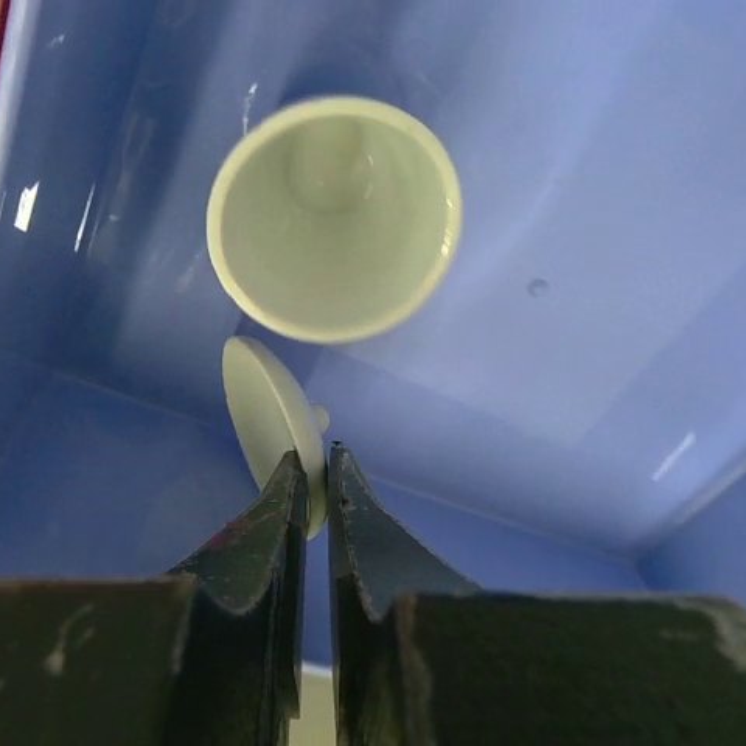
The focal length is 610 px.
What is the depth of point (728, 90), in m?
0.13
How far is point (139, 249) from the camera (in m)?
0.15
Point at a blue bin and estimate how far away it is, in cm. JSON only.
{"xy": [600, 415], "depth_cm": 18.9}
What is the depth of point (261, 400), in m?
0.15
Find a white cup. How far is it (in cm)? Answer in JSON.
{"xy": [333, 205], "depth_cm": 13.4}
